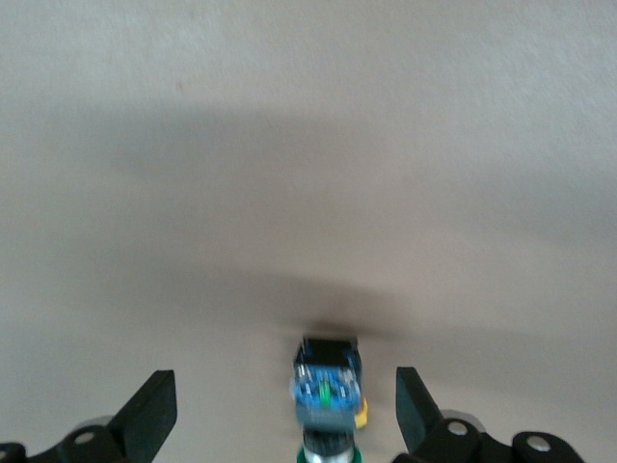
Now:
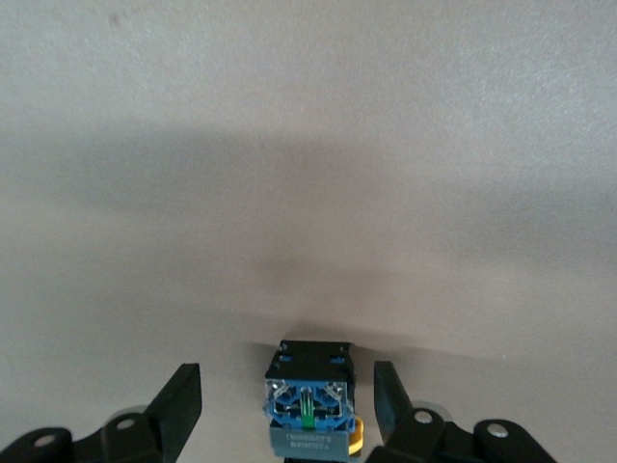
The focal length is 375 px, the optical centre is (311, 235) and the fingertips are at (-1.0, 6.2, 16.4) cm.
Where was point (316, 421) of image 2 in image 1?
[331, 401]
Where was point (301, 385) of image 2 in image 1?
[320, 372]
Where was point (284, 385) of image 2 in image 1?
[307, 372]
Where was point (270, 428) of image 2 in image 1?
[295, 405]
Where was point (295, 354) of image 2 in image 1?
[315, 348]
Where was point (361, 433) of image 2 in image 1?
[364, 408]
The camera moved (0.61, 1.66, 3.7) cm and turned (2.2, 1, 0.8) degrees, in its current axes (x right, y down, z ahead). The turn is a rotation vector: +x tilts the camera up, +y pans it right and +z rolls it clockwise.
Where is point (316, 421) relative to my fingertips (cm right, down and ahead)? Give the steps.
Same point in image 1: (331, 401)
Lens distortion: small
Without the rotation = (331, 401) rotated by (-2.2, -1, -0.8) degrees = (327, 418)
Disparity in x = 327 - 316 = 11 px
Pixels from centre = 327 - 311 = 16 px
Depth = (focal length * move right - pixels from centre * move ahead) / disparity = (375 * 0.61 - 16 * 3.7) / 11 = (228.75 - 59.2) / 11 = 169.55 / 11 = 15.4 cm
Right of the camera = (x - centre x) * depth / focal length = (316 - 311) * 15.4 / 375 = 0.2 cm
Down from the camera = (y - centre y) * depth / focal length = (421 - 235) * 15.4 / 375 = 7.6 cm
From the fingertips = (right, down, depth) - fingertips = (0.2, 7.6, 15.4) - (-1.0, 6.2, 16.4) = (1.2, 1.4, -1.0) cm
Would closing now pinch that exact spot? maybe
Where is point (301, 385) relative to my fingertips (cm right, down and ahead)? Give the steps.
Same point in image 1: (320, 372)
Lens distortion: small
Without the rotation = (320, 372) rotated by (-2.2, -1, -0.8) degrees = (316, 388)
Disparity in x = 316 - 301 = 15 px
Pixels from centre = 316 - 311 = 5 px
Depth = (focal length * move right - pixels from centre * move ahead) / disparity = (375 * 0.61 - 5 * 3.7) / 15 = (228.75 - 18.5) / 15 = 210.25 / 15 = 14.0 cm
Right of the camera = (x - centre x) * depth / focal length = (301 - 311) * 14.0 / 375 = -0.4 cm
Down from the camera = (y - centre y) * depth / focal length = (385 - 235) * 14.0 / 375 = 5.6 cm
From the fingertips = (right, down, depth) - fingertips = (-0.4, 5.6, 14.0) - (-1.0, 6.2, 16.4) = (0.6, -0.6, -2.4) cm
Would closing now pinch that exact spot? yes
